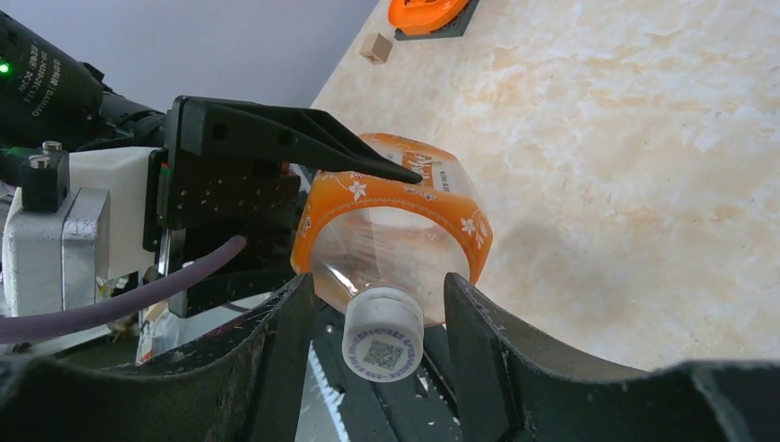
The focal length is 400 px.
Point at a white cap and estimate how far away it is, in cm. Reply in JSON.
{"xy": [383, 322], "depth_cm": 13.5}
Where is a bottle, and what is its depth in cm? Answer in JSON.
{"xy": [391, 234], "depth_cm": 17.9}
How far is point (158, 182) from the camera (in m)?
0.177
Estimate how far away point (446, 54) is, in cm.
49.2
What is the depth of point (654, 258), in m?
0.274
